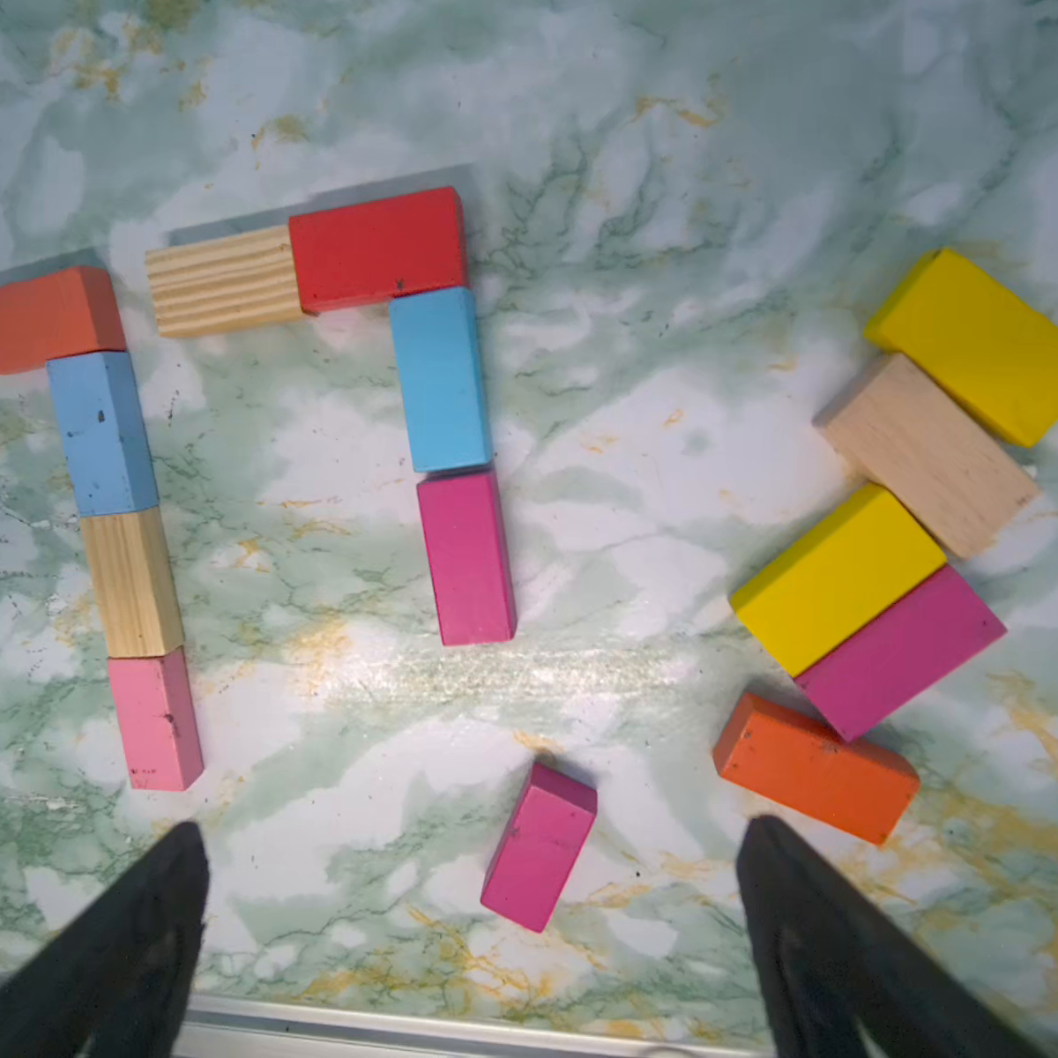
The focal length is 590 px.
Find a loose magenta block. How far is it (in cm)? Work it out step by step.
Position in the image: (538, 848)
Edge pixels: (509, 919), (574, 765)
Size in the image = √((574 - 509)² + (919 - 765)²) = 167 px
Physical size ≈ 6.5 cm
Distance from the camera = focal length × physical size / size in the image = 590 × 6.5 / 167 = 23.0 cm
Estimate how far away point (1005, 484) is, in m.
0.19
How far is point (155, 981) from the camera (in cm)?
8.2
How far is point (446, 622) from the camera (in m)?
0.23
